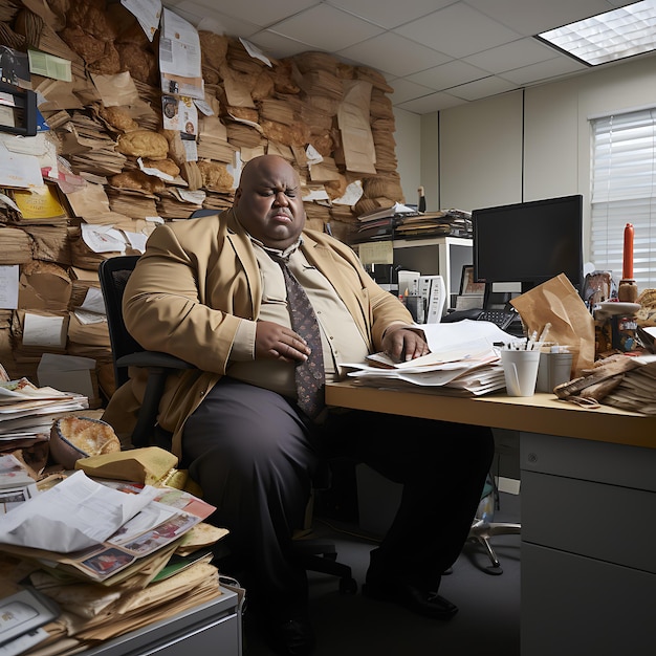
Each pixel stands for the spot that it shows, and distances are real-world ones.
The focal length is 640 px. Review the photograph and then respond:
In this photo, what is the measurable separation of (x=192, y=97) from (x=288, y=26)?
0.64 meters

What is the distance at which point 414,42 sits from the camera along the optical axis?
3.40 meters

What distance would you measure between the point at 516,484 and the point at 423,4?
88.7 inches

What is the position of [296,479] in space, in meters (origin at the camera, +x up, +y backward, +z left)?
(-0.35, -1.48, 0.07)

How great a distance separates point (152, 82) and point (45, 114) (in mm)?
566

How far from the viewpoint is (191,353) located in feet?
4.95

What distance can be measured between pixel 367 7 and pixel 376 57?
59 centimetres

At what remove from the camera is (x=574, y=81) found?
3.88 m

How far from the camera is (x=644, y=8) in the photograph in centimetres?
310

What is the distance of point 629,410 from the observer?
1006 millimetres

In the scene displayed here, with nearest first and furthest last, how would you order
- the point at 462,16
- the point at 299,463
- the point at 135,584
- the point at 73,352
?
the point at 135,584 → the point at 299,463 → the point at 73,352 → the point at 462,16

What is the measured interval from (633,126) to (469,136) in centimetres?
104

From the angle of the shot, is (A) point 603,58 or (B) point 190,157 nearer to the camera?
(B) point 190,157

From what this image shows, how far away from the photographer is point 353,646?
1560 mm

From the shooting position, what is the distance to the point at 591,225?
3.88m

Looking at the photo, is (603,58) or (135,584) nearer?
(135,584)

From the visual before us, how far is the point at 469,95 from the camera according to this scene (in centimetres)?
420

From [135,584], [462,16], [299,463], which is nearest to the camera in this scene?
[135,584]

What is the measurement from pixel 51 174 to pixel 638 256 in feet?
10.3

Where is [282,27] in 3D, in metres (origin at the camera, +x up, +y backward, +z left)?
(1.50, -3.18, 0.23)

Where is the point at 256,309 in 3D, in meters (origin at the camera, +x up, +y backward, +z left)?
(0.05, -1.66, 0.19)

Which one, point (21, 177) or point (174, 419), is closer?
point (174, 419)

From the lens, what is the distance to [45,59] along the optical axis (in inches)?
96.6
